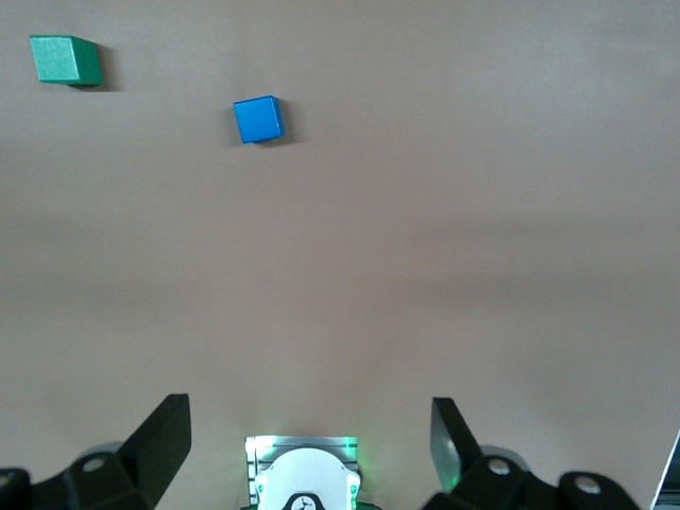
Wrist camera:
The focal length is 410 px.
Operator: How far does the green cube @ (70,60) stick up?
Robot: 2.0 inches
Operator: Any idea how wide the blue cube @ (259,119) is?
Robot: 2.1 inches
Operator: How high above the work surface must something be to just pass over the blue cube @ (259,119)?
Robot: 1.9 inches
